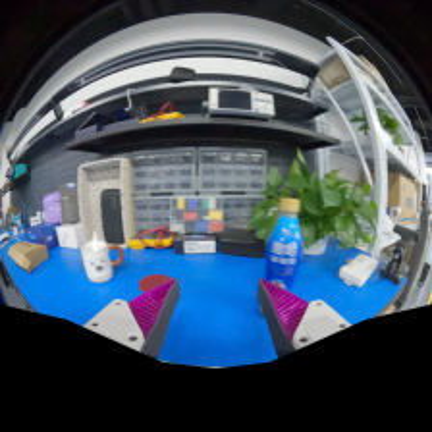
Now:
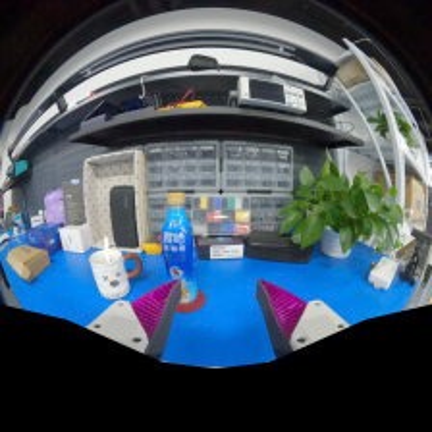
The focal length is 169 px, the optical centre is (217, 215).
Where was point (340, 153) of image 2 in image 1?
[321, 153]
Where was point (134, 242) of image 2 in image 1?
[120, 238]
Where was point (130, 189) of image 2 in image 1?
[117, 192]
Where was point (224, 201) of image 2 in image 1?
[199, 202]
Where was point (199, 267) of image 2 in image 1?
[176, 260]
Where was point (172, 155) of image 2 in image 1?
[154, 161]
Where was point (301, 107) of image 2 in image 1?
[269, 112]
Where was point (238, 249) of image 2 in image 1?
[210, 245]
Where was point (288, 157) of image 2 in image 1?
[261, 159]
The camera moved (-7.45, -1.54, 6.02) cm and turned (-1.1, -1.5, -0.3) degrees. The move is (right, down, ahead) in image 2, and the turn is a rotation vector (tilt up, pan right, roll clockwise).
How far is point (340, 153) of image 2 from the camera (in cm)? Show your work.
In image 1: (321, 153)
Lens distortion: too large to triangulate
Depth ≈ 71.0 cm
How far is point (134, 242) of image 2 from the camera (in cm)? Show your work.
In image 1: (120, 238)
Lens distortion: too large to triangulate
Depth ≈ 53.7 cm
